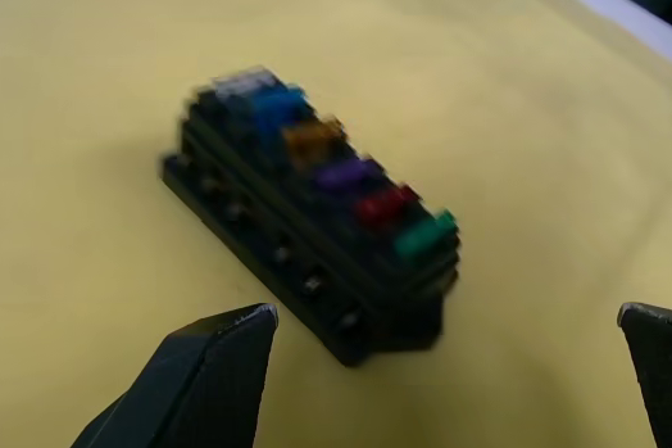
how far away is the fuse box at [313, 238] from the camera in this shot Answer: 15.3 centimetres
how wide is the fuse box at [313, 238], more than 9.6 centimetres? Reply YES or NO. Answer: NO
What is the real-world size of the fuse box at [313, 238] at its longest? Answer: 11.2 centimetres
